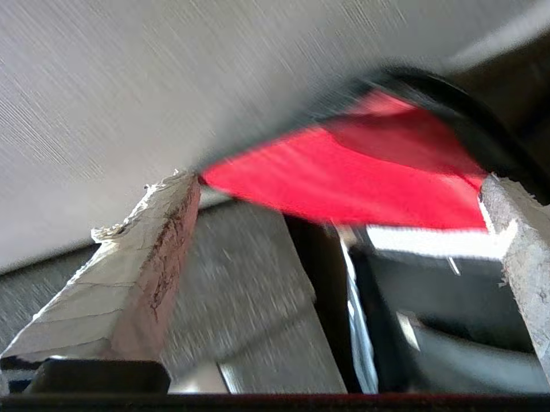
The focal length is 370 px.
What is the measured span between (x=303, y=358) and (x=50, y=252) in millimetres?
485

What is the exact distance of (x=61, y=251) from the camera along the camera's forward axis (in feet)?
1.988

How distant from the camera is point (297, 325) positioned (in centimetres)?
74.8

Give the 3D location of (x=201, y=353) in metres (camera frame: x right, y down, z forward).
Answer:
(-0.126, 0.259, 0.658)

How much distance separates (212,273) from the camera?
68.1cm

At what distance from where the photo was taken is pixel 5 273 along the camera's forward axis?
0.599 m

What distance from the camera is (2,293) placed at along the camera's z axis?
59.2 centimetres

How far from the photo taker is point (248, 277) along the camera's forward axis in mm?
700

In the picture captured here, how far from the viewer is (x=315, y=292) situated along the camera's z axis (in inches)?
30.02

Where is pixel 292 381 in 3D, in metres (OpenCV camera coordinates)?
(0.036, 0.347, 0.724)

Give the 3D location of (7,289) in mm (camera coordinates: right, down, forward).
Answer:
(-404, 127, 595)

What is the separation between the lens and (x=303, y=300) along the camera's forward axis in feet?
2.393

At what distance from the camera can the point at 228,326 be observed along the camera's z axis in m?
0.677
